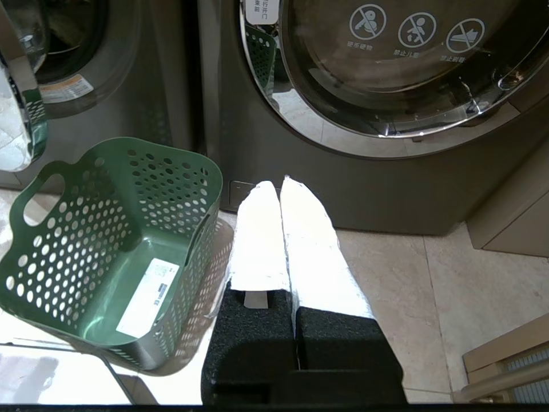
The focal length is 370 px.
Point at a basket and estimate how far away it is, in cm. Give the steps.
Location: (166, 189)
Endpoints: (70, 338), (147, 141)
Apparent span = sqrt((147 - 70)**2 + (338 - 141)**2) = 212 px
Actual span ~ 44.3 cm
Distance from the camera = focal length * actual span / apparent span = 370 * 44.3 / 212 = 77.3 cm
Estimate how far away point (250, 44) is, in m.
0.60
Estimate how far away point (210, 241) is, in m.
0.78
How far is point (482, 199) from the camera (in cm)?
86.1
